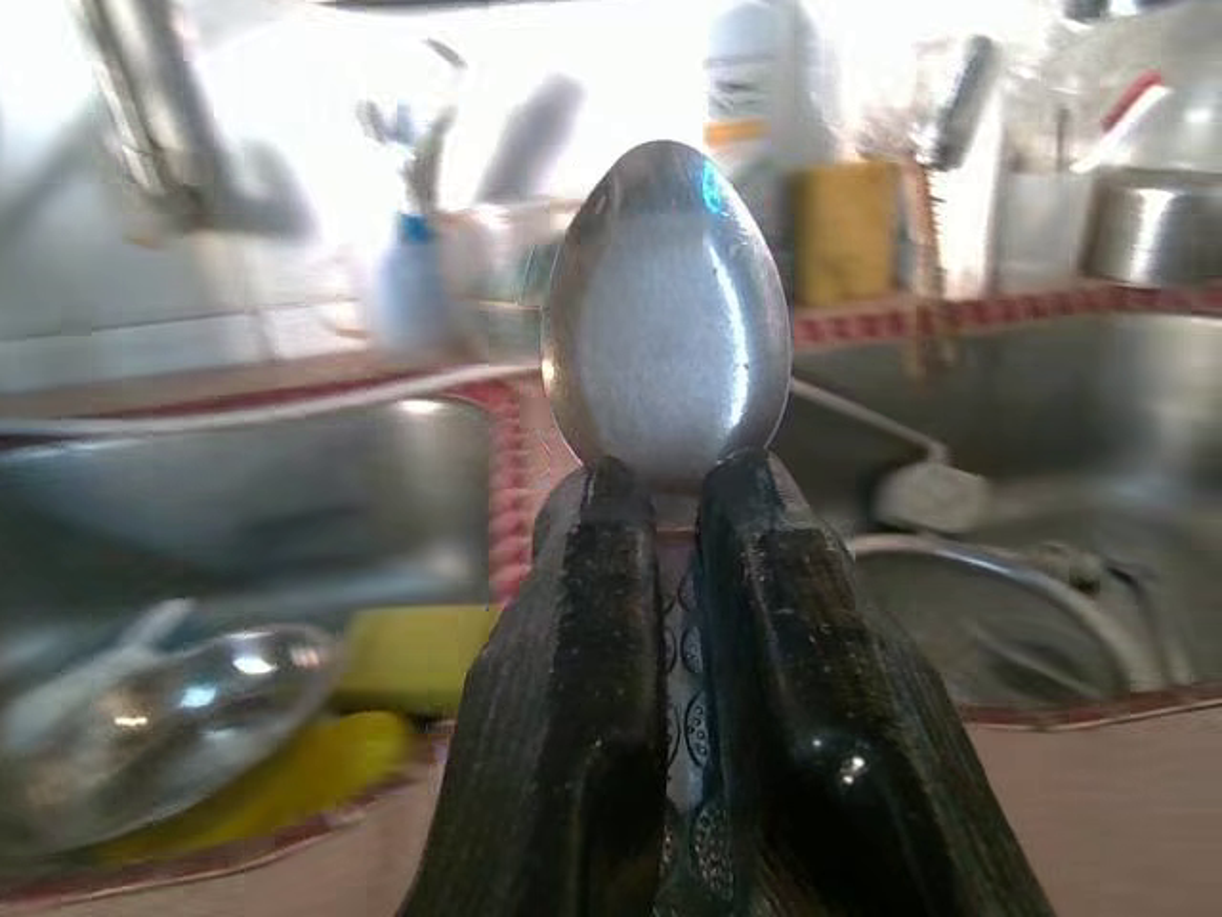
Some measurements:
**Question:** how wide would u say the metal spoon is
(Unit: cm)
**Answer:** My estimate is 4 centimeters.

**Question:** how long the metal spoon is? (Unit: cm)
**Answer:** Around 5 centimeters long.

